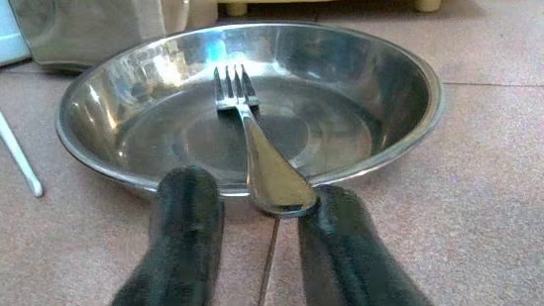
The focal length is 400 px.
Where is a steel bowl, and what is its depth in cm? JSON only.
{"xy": [97, 98], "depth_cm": 19.1}
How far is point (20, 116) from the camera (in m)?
0.238
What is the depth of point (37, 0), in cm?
23.5
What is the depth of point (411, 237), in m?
0.142
